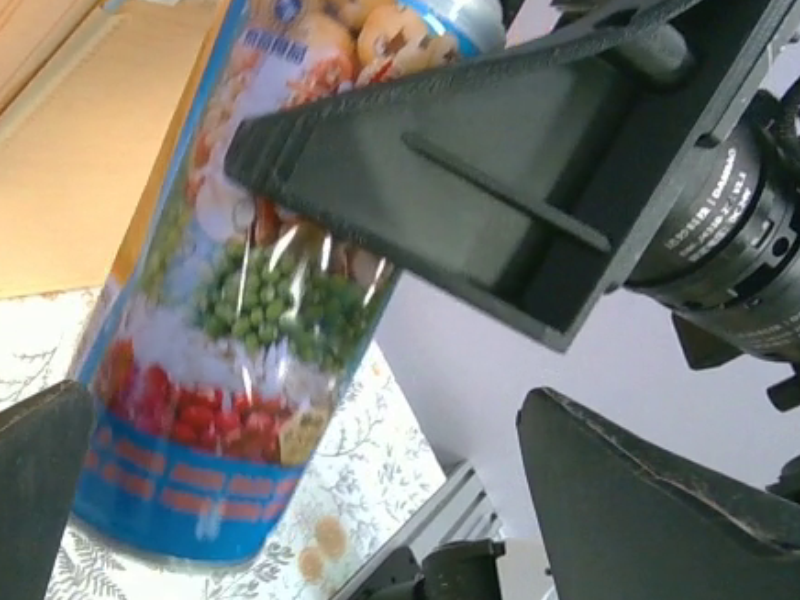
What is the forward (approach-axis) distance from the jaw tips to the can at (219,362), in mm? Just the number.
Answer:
7
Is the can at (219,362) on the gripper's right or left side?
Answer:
left
